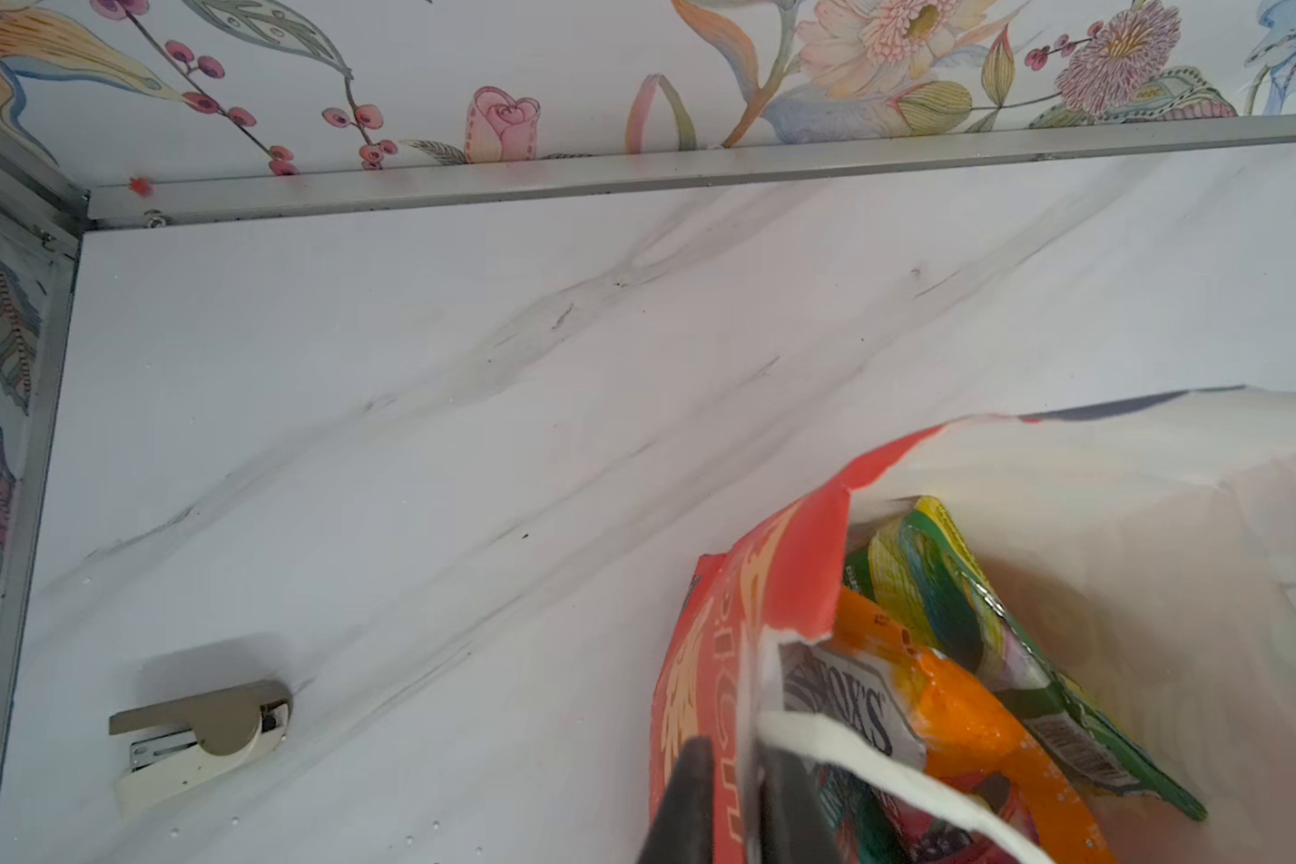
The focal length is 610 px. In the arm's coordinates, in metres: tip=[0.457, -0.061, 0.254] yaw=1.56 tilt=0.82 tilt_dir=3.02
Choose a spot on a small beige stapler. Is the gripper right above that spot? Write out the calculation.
Small beige stapler: pixel (202, 742)
Spot straight below the gripper: (739, 774)
Error right in the image ≈ -0.212 m
Error up in the image ≈ -0.014 m, ignoring height (the point only appears above the landing spot because of the viewpoint)
Image right, in the arm's axes = (cos(yaw), sin(yaw)) = (cos(1.56), sin(1.56)) = (0.011, 1.000)
Image up, in the arm's axes = (-sin(yaw), cos(yaw)) = (-1.000, 0.011)
Move = error right × image right + error up × image up = -0.212 × (0.011, 1.000) + (-0.014) × (-1.000, 0.011) = (0.012, -0.212) m
New position = tip + move = (0.457, -0.061) + (0.012, -0.212) = (0.469, -0.273) m
Distance to move = √(0.012² + (-0.212)²) = 0.212 m
Lined up (within 0.02 m)? 0.212 ≥ 0.02, so no
